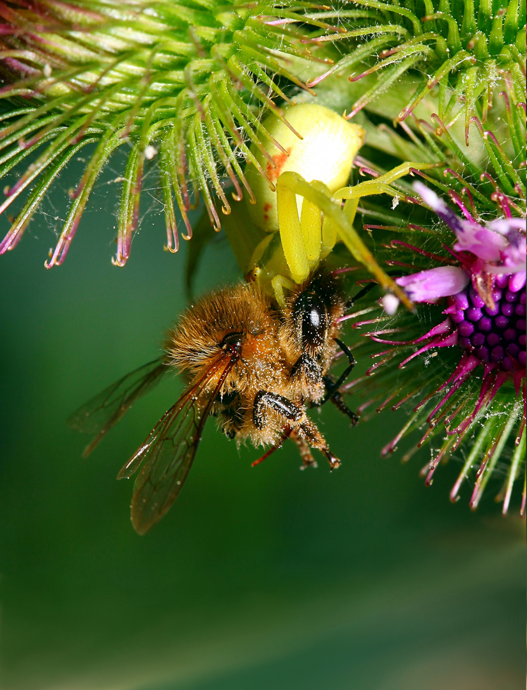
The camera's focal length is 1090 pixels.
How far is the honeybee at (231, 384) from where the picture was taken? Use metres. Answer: 0.048 m
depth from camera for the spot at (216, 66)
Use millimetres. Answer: 45 mm
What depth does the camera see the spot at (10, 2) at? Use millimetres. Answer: 42 mm
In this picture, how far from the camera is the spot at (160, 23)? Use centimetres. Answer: 4.3 cm
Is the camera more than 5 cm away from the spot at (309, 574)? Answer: Yes
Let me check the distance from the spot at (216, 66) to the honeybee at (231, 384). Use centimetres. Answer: 1.3 cm
